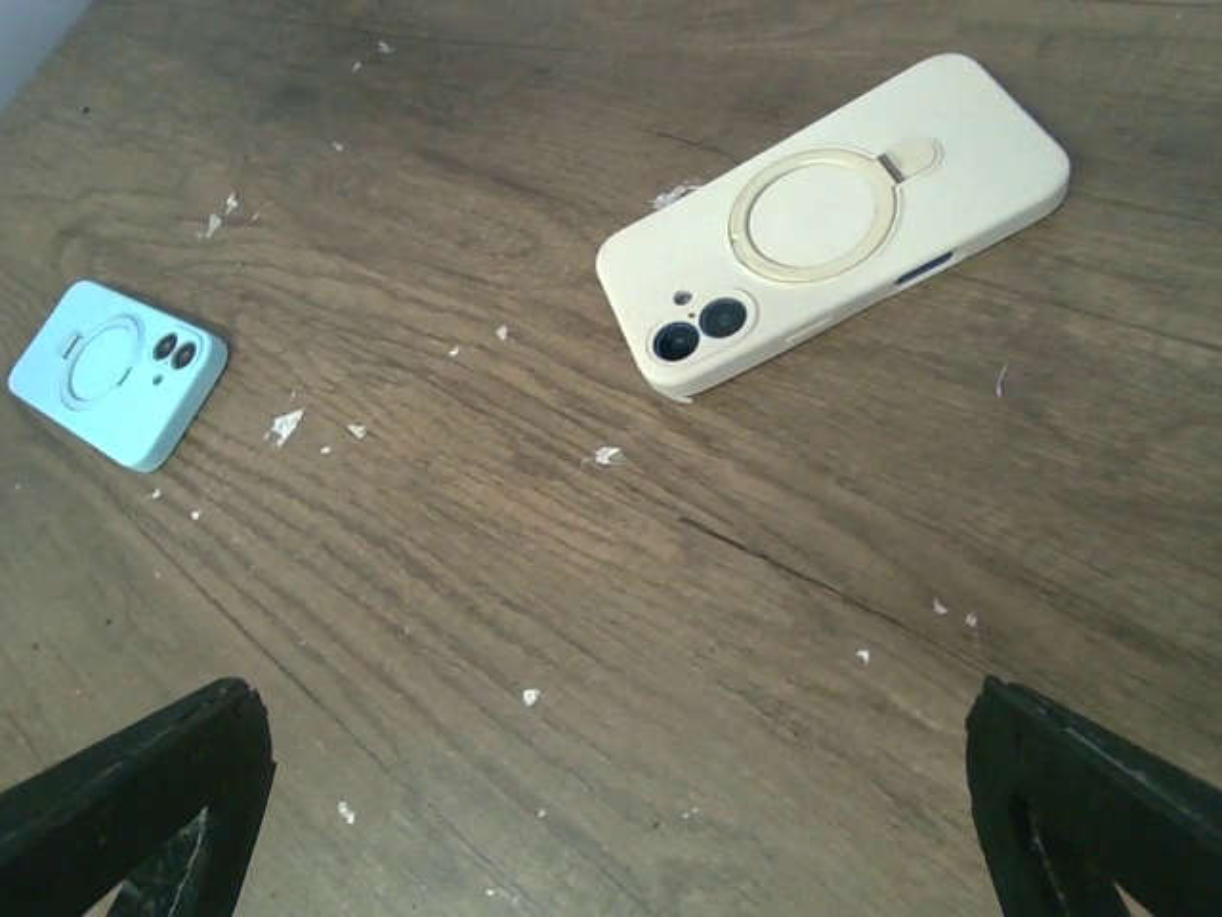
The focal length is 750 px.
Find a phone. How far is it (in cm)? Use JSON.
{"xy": [930, 167], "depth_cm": 24.7}
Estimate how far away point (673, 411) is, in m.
0.263
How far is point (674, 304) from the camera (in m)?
0.264
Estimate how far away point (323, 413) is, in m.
0.329
